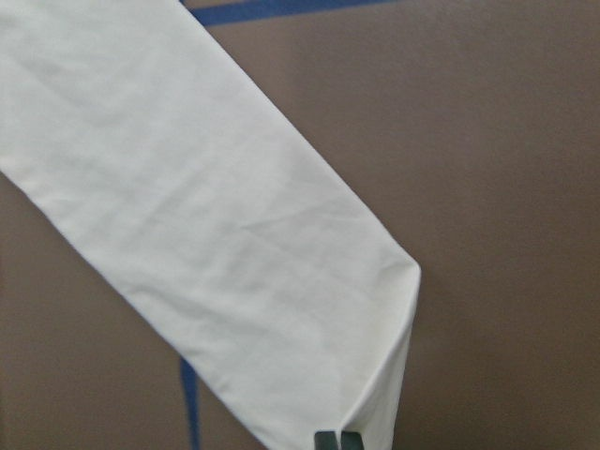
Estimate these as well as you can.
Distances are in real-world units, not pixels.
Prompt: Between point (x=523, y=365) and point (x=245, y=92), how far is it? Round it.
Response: From point (x=245, y=92) to point (x=523, y=365) it is 19 centimetres.

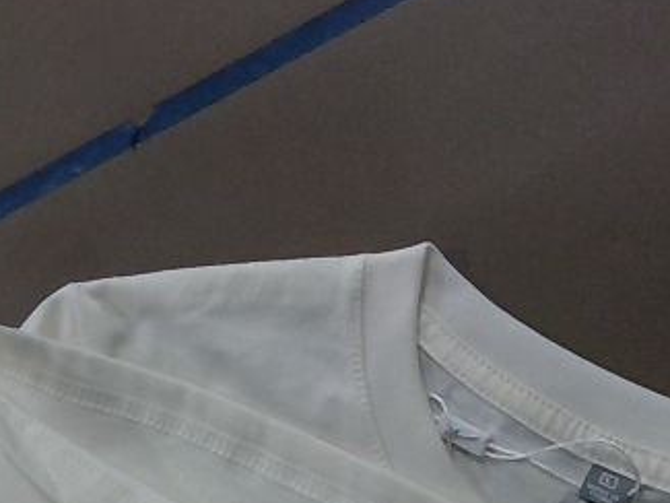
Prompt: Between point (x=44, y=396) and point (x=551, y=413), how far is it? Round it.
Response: From point (x=551, y=413) to point (x=44, y=396) it is 18 centimetres.

